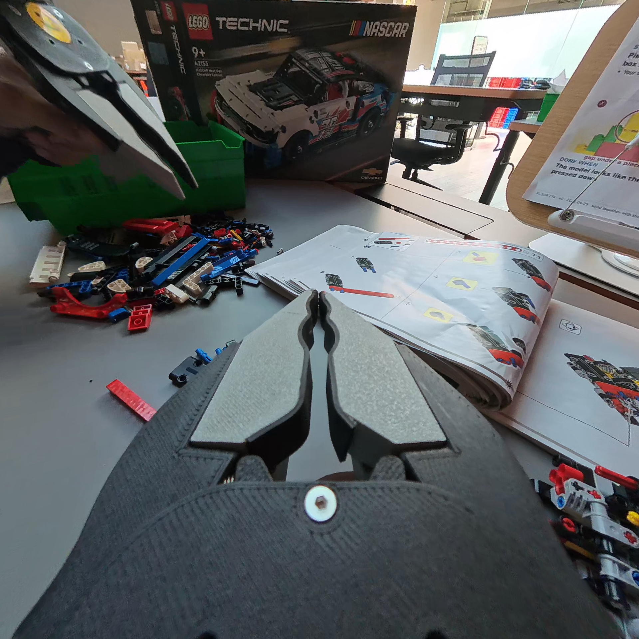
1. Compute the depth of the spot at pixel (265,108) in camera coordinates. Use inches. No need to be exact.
About 20 inches
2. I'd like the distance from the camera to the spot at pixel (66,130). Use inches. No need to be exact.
About 9 inches
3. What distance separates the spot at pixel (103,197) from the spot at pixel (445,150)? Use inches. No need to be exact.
About 95 inches
